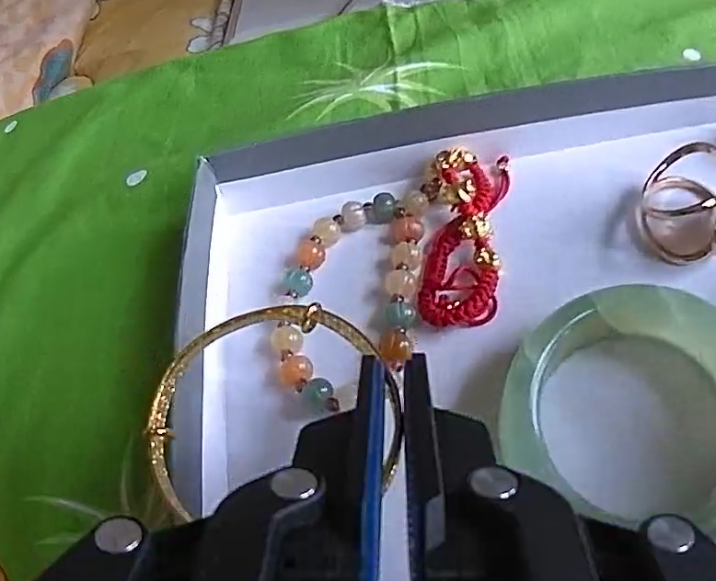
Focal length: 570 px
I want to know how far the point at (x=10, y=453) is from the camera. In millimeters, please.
176 millimeters

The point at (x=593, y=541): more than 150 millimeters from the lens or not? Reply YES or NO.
NO

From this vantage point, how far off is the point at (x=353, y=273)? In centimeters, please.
18.7 centimeters

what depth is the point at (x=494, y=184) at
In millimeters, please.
199 millimeters

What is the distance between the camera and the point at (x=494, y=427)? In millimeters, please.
152 millimeters

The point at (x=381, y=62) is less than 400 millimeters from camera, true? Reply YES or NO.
YES

